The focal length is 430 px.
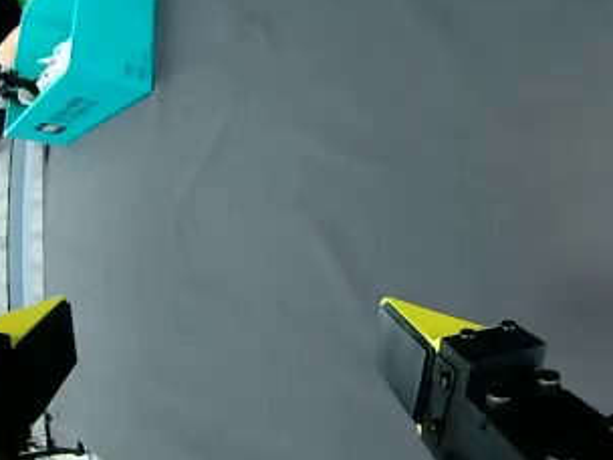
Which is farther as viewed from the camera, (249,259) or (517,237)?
(249,259)

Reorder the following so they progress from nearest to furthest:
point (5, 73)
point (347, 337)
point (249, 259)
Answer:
point (347, 337) < point (249, 259) < point (5, 73)

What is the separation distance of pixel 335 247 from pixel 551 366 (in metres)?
0.214

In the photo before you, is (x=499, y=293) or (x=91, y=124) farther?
(x=91, y=124)

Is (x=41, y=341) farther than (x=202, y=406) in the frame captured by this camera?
No

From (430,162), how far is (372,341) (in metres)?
0.156

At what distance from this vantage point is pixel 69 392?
75.8 cm

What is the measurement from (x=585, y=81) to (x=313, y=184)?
25.5cm

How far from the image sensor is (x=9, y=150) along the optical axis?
115.2 cm

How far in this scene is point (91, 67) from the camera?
48.7 cm

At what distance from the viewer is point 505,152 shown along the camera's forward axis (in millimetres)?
288

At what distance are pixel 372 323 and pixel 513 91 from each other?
217 mm

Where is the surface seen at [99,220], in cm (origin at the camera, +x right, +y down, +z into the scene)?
(-34.8, -0.7, 65.9)

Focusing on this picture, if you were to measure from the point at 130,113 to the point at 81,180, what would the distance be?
207 mm

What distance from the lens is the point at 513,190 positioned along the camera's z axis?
286 millimetres

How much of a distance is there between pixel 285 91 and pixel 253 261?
17.8cm

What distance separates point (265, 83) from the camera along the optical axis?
16.93 inches

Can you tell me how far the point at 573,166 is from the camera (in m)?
0.257

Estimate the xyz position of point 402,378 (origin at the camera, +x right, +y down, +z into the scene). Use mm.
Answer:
(26, 39, 106)

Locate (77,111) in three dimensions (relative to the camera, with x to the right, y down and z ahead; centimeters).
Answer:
(-37.4, -18.7, 60.3)

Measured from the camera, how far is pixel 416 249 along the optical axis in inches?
13.17

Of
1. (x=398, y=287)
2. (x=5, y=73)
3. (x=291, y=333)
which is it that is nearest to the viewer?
(x=398, y=287)

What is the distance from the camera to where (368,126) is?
35.8cm
